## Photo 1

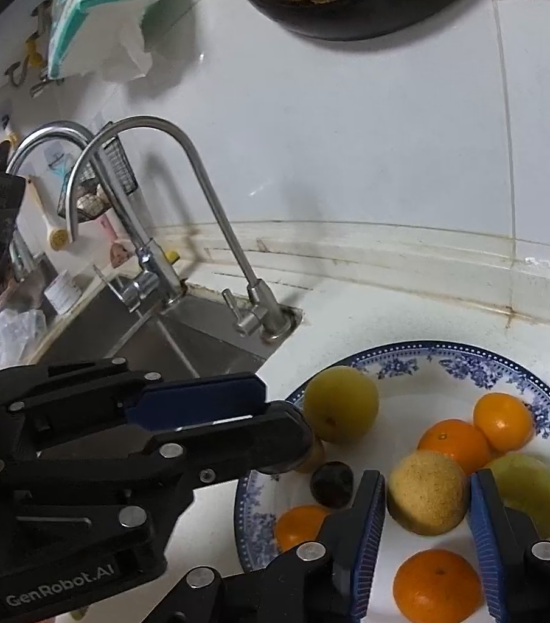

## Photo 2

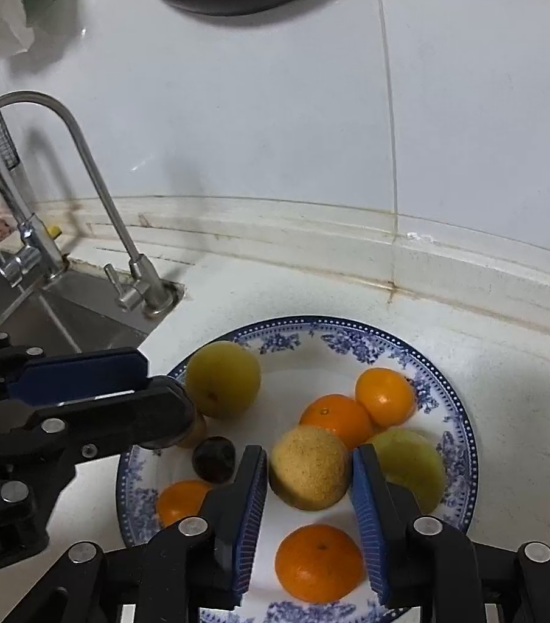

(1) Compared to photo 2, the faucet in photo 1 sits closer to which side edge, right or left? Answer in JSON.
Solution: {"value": "right"}
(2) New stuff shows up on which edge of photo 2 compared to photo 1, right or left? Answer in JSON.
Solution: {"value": "right"}
